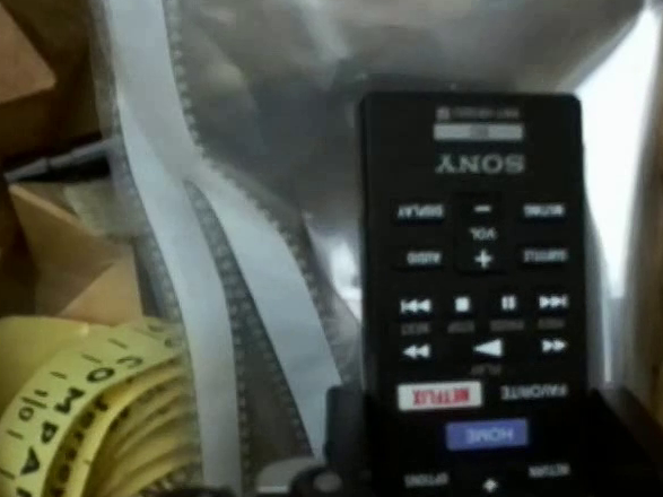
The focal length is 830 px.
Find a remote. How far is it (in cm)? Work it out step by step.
Location: (474, 273)
Edges: (363, 353), (585, 350)
Size in pixels = √((585 - 363)² + (353 - 350)²) = 222 px
Actual size ≈ 4.1 cm
Distance from the camera = focal length · actual size / size in pixels = 830 · 4.1 / 222 = 15.3 cm
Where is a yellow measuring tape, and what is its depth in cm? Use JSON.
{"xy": [78, 386], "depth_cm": 14.1}
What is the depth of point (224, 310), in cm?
14.7
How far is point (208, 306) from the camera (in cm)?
14.6
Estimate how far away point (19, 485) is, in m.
0.131
